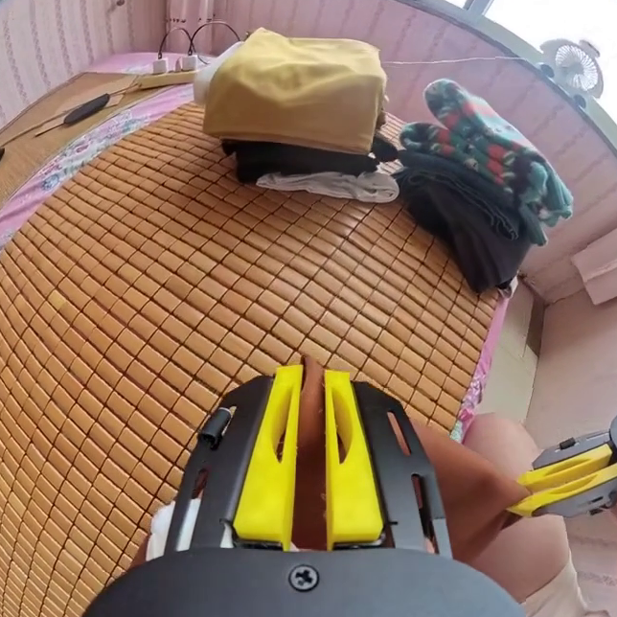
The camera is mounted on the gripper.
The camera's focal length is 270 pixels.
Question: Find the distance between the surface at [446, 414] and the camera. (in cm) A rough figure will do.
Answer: 26 centimetres

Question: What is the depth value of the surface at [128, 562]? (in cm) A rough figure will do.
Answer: 14 centimetres

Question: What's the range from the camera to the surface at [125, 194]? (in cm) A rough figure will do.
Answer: 32 centimetres

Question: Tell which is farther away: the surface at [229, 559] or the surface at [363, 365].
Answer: The surface at [363, 365]

